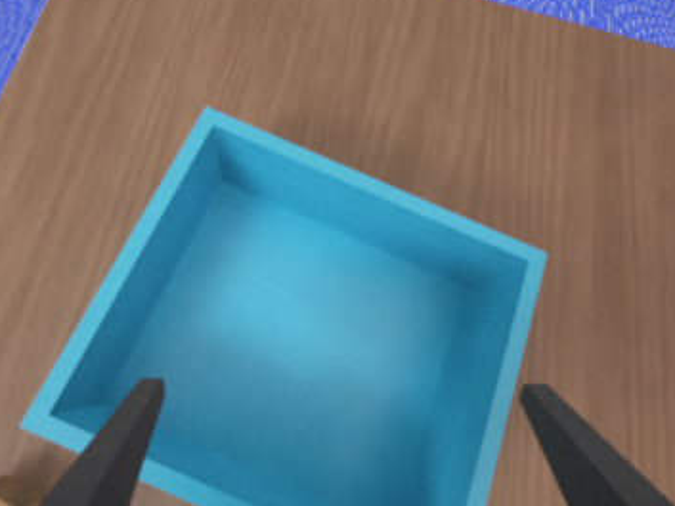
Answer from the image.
Question: Figure out whether the spot at pixel 574,92 or the bin seen at 308,354 is nearer the camera. Return JSON.
Answer: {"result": "bin seen at 308,354"}

Question: In three-dimensional space, how far apart are the spot at pixel 352,457 and the bin seen at 308,354 (cm)? Return JSON.
Answer: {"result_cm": 5.1}

Question: Which is nearest the camera out of the spot at pixel 211,163 and the spot at pixel 182,449? Return JSON.
Answer: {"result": "spot at pixel 182,449"}

